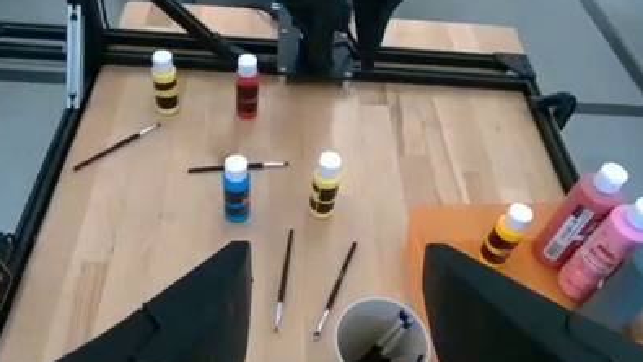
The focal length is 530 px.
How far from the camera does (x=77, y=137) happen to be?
743mm

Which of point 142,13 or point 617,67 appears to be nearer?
point 142,13

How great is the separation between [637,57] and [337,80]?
2.326 metres

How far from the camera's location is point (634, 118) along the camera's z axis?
230.8 centimetres

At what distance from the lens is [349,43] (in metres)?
0.891

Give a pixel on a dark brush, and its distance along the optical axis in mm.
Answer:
(383, 351), 520 mm

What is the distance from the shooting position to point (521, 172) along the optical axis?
80.3 cm

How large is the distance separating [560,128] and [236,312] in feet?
2.983

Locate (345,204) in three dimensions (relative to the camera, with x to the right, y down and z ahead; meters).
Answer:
(0.032, 0.032, 0.725)

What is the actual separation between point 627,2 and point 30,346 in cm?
331.9

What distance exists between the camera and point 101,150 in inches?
28.93

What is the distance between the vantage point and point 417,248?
645 mm

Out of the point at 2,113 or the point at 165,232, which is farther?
the point at 2,113

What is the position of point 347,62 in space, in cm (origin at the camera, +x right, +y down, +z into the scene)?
(4.2, -19.7, 88.4)

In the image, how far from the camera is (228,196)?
64.7cm

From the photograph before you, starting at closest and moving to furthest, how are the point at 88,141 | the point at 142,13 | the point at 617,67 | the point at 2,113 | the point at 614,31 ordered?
the point at 88,141
the point at 142,13
the point at 2,113
the point at 617,67
the point at 614,31

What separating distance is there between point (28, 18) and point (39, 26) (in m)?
1.632

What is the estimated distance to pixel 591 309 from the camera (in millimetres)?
618
